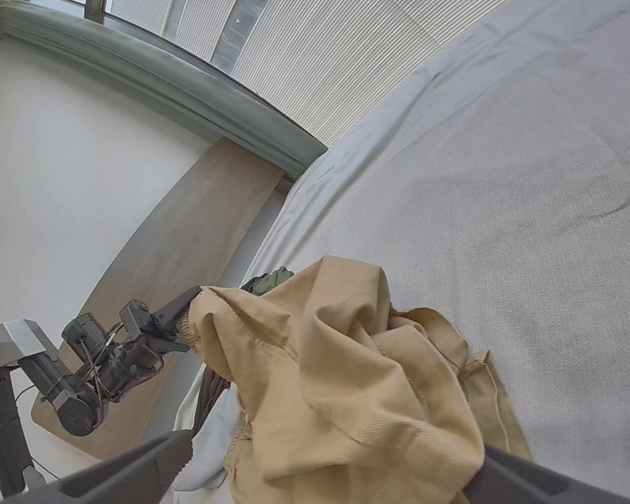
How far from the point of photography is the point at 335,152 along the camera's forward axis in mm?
1025

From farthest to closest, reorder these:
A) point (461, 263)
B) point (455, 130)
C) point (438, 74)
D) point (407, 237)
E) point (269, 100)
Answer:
point (269, 100), point (438, 74), point (455, 130), point (407, 237), point (461, 263)

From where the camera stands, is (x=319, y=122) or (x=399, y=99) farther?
(x=319, y=122)

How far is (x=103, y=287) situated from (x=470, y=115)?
3.679 feet

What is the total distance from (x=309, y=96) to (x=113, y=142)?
96.5 centimetres

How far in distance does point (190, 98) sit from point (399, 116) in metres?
1.08

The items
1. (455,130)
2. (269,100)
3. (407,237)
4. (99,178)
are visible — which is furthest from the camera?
(269,100)

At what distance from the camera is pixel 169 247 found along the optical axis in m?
0.97

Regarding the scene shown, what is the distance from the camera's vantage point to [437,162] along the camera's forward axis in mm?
333

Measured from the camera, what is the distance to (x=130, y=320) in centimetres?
27.4

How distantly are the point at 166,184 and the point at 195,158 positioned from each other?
9.46 inches

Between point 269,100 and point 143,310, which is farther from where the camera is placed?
point 269,100

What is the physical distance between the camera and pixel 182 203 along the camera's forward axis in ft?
3.54

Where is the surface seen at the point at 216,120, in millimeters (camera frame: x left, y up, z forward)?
(482, 669, 1237)

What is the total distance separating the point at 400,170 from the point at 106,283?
99.6cm

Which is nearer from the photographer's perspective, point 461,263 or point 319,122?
point 461,263

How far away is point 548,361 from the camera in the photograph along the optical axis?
0.11m

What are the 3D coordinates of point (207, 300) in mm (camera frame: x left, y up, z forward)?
(126, -54, 293)

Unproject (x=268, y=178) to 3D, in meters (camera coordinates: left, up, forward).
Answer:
(0.238, 0.382, 1.361)

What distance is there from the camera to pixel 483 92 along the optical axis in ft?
1.09

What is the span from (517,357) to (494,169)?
0.624ft

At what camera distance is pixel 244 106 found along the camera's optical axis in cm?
116.2

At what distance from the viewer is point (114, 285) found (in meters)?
0.81
